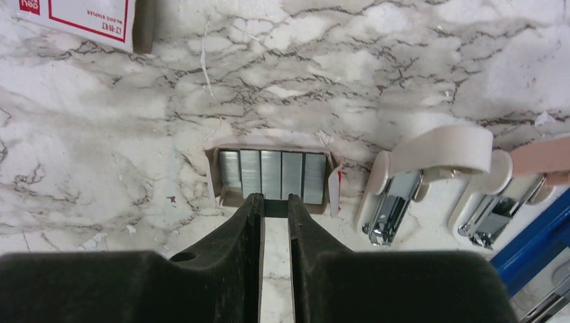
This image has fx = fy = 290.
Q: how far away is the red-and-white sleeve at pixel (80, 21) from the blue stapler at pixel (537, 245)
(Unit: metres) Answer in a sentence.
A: It comes to 0.296 meters.
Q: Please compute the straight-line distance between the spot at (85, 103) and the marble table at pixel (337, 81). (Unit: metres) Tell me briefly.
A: About 0.158 meters apart.
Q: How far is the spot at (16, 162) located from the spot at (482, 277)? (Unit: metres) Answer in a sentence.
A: It's about 0.275 meters.
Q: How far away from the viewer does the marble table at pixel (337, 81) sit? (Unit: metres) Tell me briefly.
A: Maybe 0.164 meters.
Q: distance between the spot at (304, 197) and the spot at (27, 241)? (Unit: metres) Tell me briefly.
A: roughly 0.229 meters
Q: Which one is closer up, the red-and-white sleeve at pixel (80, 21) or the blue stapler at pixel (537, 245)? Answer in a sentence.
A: The red-and-white sleeve is closer.
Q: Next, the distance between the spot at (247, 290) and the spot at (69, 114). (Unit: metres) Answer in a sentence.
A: I get 0.179 meters.
